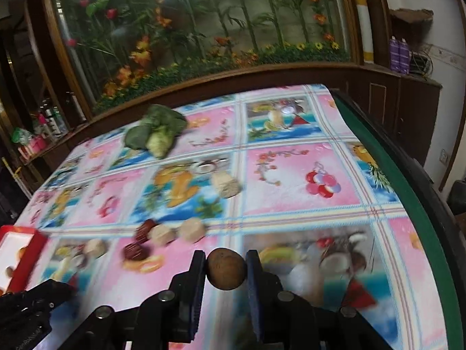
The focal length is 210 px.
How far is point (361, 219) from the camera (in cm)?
16.4
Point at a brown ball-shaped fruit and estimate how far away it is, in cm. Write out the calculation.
Position in the image: (227, 269)
Endpoints: (226, 248), (226, 290)
Size in the image = 290 − 248 = 42 px
Real size ≈ 2.3 cm
Distance from the camera = focal length × real size ÷ size in the image = 210 × 2.3 ÷ 42 = 11.5 cm
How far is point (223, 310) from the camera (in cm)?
14.2
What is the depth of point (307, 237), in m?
0.169
